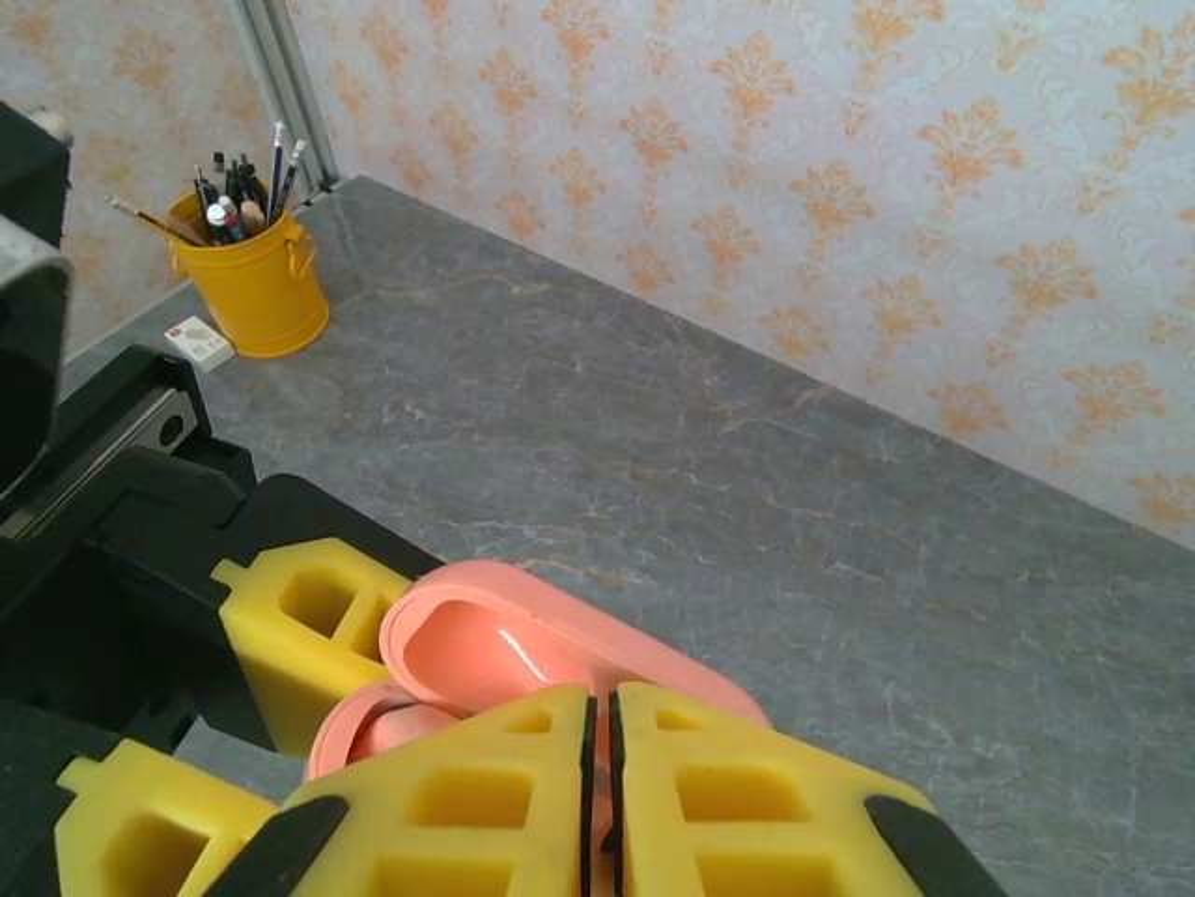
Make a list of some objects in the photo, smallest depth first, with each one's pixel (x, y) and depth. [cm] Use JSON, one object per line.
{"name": "yellow bucket", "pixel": [264, 292], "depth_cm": 57.8}
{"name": "black pen", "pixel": [253, 187], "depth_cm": 58.2}
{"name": "white small box", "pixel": [195, 339], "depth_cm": 62.4}

